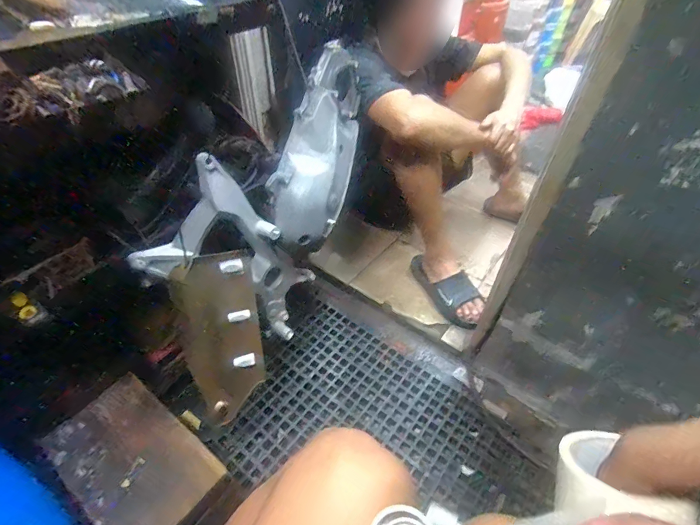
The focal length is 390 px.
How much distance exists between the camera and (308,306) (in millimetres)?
1051

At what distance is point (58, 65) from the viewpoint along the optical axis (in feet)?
1.42

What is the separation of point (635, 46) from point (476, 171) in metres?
1.21

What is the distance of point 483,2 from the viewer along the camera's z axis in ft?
4.33

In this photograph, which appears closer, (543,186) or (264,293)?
(543,186)

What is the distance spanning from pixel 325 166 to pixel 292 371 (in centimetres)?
48.1

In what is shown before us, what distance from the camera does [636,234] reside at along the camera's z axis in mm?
563

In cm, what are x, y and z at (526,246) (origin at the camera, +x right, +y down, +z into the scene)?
(30.9, -2.8, 68.4)

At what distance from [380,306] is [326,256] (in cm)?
23.0

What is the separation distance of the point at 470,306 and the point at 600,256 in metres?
0.43

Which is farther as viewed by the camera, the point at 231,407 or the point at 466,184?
the point at 466,184

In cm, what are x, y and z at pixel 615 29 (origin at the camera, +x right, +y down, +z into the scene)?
(31.1, -27.2, 45.5)

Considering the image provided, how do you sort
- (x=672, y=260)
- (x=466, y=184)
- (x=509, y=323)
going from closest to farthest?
(x=672, y=260) < (x=509, y=323) < (x=466, y=184)

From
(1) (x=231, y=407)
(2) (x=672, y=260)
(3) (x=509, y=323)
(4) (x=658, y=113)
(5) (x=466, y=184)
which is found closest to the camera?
(4) (x=658, y=113)

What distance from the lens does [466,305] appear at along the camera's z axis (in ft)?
3.33

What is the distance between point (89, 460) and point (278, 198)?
520 millimetres

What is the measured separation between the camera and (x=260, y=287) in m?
0.81

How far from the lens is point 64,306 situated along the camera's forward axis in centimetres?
58.6

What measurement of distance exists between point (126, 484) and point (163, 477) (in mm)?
51

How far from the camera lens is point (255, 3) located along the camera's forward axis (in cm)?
59.0

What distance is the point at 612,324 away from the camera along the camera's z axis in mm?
647

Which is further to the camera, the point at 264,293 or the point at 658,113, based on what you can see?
the point at 264,293

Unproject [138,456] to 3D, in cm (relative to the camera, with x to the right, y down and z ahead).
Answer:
(-32.6, 29.9, 60.2)
